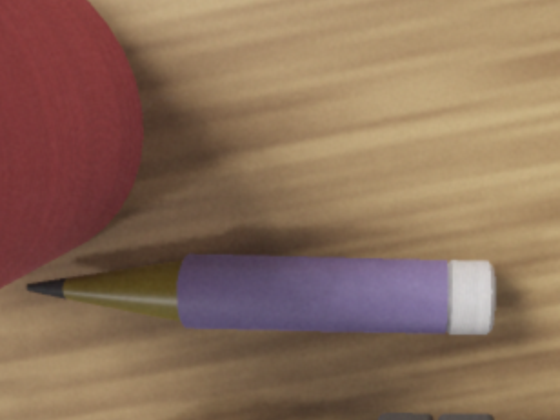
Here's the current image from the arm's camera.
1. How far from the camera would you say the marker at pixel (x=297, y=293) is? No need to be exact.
Approximately 14 cm
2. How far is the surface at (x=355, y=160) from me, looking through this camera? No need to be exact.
Approximately 14 cm
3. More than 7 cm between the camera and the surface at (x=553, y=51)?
Yes
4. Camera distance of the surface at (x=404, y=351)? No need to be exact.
Approximately 15 cm
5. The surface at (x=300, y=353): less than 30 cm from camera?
Yes
